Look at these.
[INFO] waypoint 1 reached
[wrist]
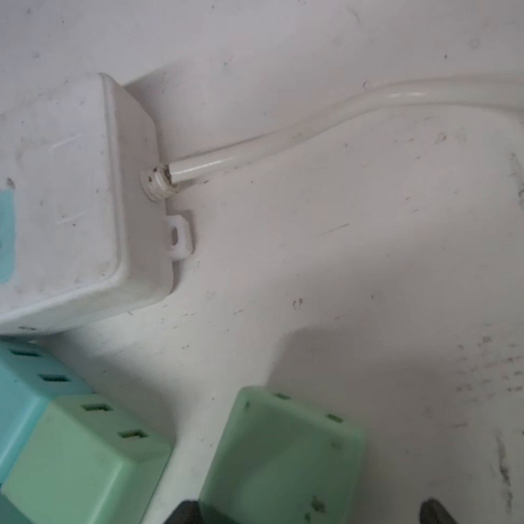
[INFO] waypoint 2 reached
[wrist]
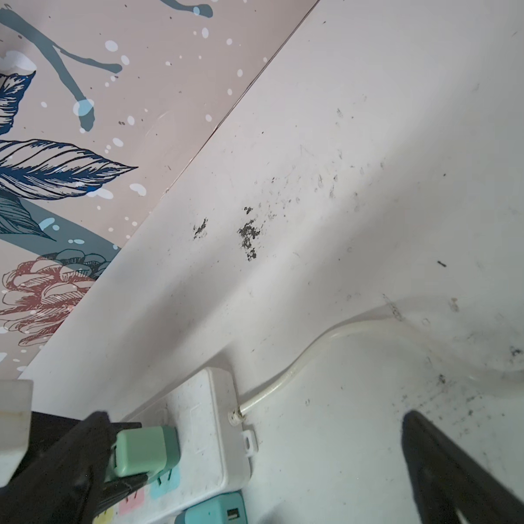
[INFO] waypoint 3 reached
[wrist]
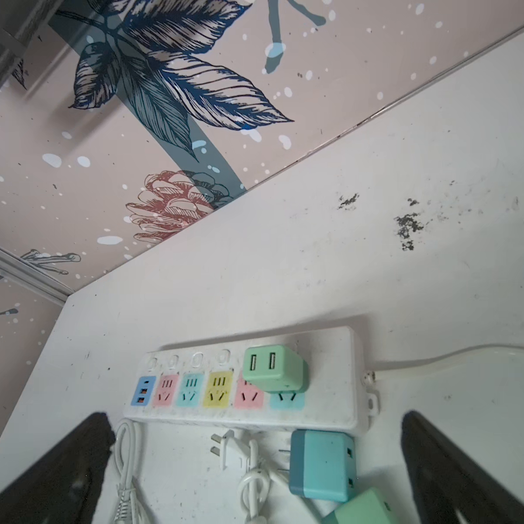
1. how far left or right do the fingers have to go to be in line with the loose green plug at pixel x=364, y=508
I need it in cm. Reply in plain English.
7.3 centimeters right.
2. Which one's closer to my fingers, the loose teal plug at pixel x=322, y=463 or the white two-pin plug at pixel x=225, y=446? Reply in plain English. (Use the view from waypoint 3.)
The loose teal plug is nearer.
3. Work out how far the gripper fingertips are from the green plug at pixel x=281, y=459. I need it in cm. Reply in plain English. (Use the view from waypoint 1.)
approx 1.6 centimeters
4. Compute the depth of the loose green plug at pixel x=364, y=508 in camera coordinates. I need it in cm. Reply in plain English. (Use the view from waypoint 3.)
Its depth is about 19.3 centimeters.
